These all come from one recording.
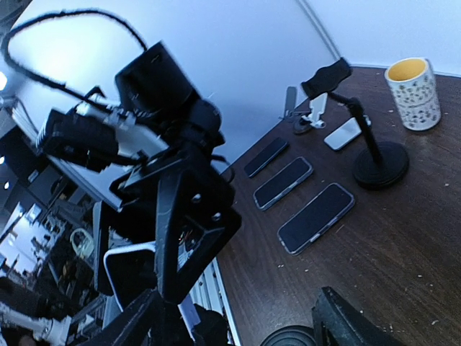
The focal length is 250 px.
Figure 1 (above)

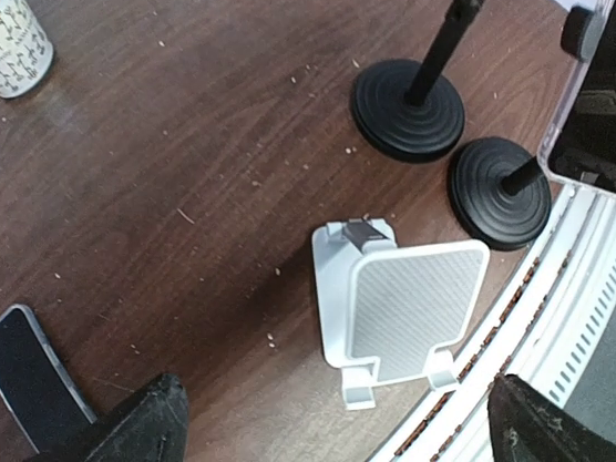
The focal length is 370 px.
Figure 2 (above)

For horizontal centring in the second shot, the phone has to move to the right.
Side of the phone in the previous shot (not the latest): right.
